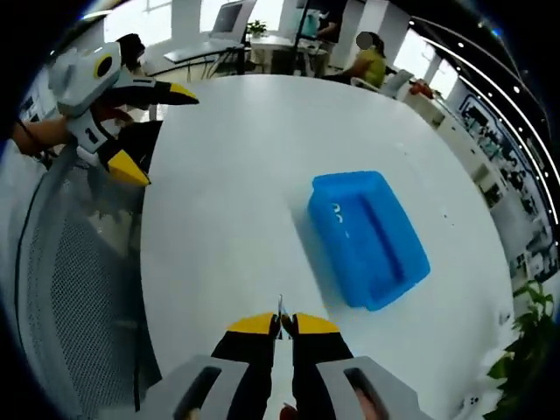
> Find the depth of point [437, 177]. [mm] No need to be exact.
390
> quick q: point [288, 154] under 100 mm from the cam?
No
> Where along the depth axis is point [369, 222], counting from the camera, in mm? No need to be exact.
259
